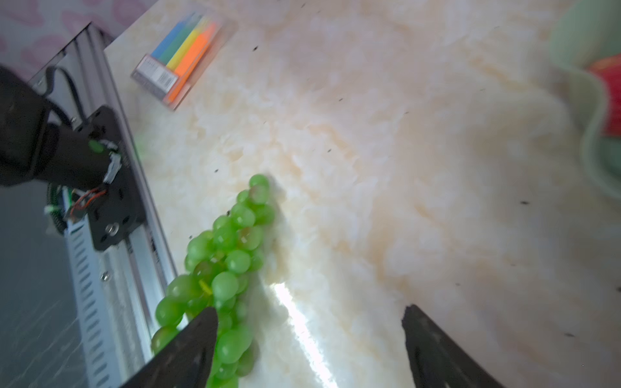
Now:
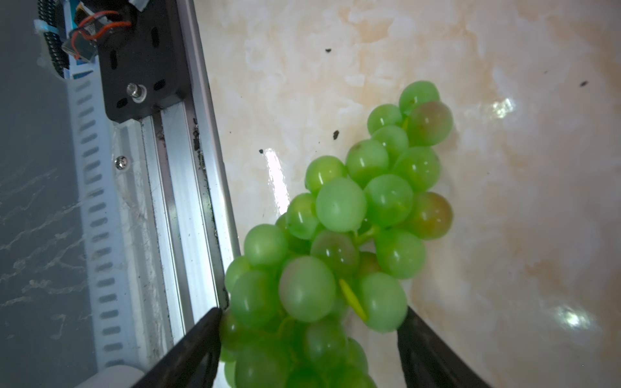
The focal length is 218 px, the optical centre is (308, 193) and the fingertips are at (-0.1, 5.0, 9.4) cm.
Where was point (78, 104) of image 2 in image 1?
[75, 249]
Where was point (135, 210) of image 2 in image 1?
[117, 304]
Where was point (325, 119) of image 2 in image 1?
[221, 206]
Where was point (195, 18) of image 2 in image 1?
[144, 175]
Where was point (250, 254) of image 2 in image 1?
[171, 296]
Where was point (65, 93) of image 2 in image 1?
[65, 245]
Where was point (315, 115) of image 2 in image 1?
[216, 206]
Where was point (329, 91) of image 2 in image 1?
[221, 190]
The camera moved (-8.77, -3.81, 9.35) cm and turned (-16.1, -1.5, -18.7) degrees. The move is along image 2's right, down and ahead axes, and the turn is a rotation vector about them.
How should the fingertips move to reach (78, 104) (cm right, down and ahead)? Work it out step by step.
Same point in image 1: (75, 249)
Lens distortion: small, but non-square pixels can throw off triangulation
Depth by eye ≈ 18.5 cm
Right of the camera ≈ -19.6 cm
Down from the camera ≈ -7.1 cm
Offset = (right, down, depth) − fingertips = (-19.6, -7.1, 18.5) − (-0.1, 5.0, 9.4) = (-19.5, -12.1, 9.1) cm
Between the fingers? no
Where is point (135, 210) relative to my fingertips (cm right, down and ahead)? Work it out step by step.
Same point in image 1: (117, 304)
Lens distortion: small, but non-square pixels can throw off triangulation
Depth by eye ≈ 16.4 cm
Right of the camera ≈ -13.0 cm
Down from the camera ≈ 1.1 cm
Offset = (right, down, depth) − fingertips = (-13.0, 1.1, 16.4) − (-0.1, 5.0, 9.4) = (-12.9, -3.9, 7.0) cm
Between the fingers? no
